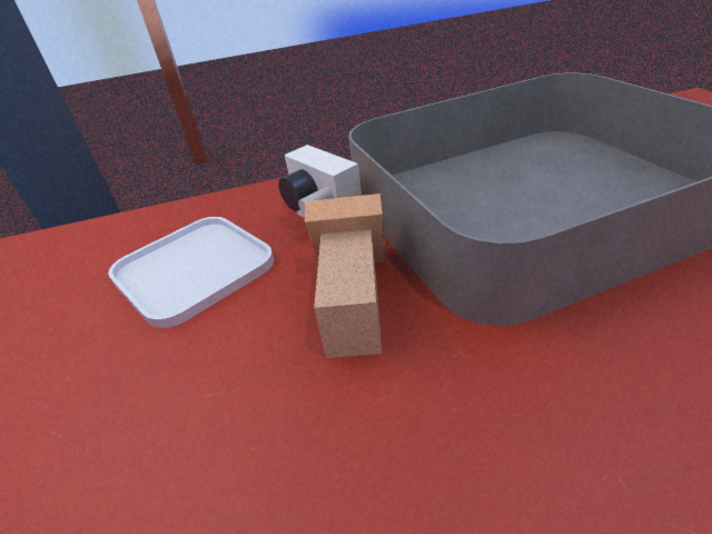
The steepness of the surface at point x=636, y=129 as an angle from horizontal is 90 degrees.
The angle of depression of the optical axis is 38 degrees.
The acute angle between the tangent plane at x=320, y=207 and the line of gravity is 69 degrees.
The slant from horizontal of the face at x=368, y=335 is 90 degrees.
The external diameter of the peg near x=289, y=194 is 0.036 m.
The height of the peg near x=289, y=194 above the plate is 0.023 m.
